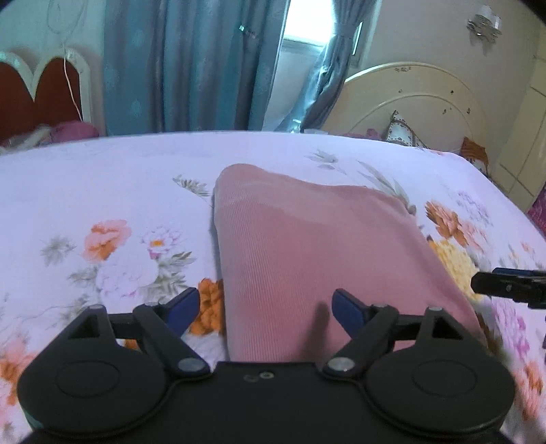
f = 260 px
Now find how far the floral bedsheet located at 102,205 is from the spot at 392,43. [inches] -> 63.7 inches
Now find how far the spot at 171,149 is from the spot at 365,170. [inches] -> 13.5 inches
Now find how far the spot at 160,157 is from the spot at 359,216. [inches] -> 12.0 inches
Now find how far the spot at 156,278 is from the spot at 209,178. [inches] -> 6.8 inches
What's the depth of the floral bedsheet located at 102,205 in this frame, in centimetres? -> Its depth is about 27.1 centimetres.
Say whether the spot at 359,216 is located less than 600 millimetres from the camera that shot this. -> yes
